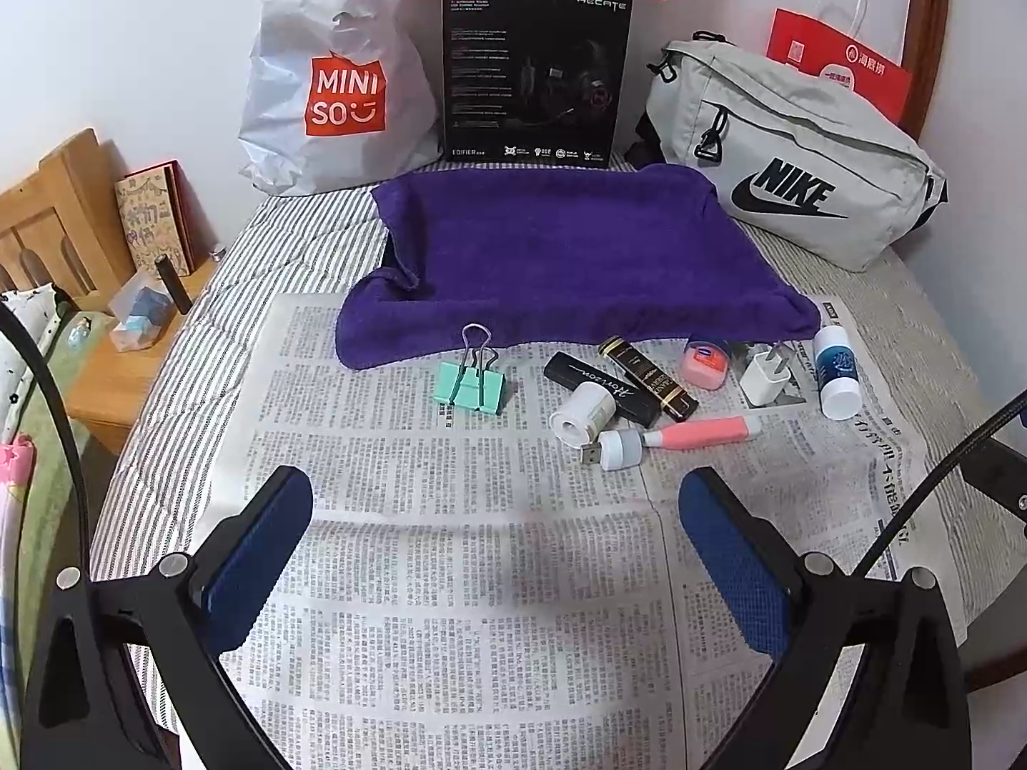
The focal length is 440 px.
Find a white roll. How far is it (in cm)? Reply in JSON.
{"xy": [582, 412], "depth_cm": 24.7}
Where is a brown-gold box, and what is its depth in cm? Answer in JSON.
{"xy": [650, 376], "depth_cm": 28.6}
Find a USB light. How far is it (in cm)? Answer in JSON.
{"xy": [613, 447], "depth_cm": 23.9}
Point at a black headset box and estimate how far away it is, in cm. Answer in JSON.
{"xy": [536, 70], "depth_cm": 43.0}
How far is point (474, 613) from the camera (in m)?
0.19
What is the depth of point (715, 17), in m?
0.42
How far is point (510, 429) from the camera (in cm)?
27.1
